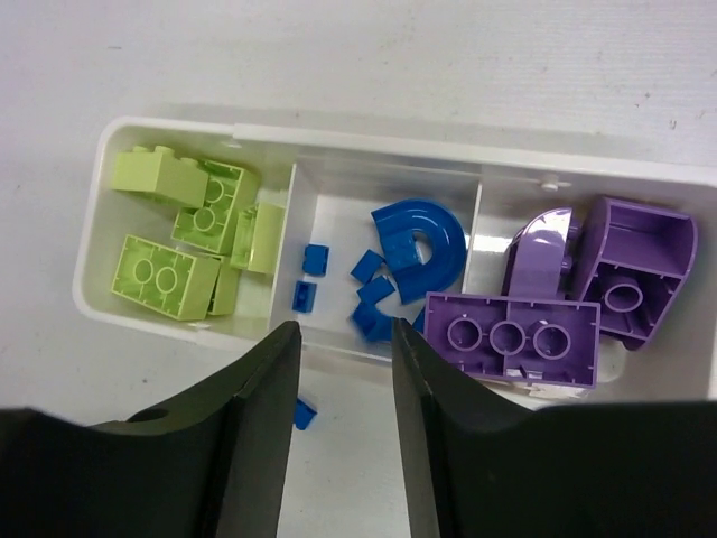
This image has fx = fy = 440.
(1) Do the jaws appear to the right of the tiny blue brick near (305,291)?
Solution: Yes
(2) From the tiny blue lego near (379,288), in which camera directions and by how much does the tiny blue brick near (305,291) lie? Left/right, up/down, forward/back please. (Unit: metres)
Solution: 0.038 m to the left, 0.002 m down and 0.017 m forward
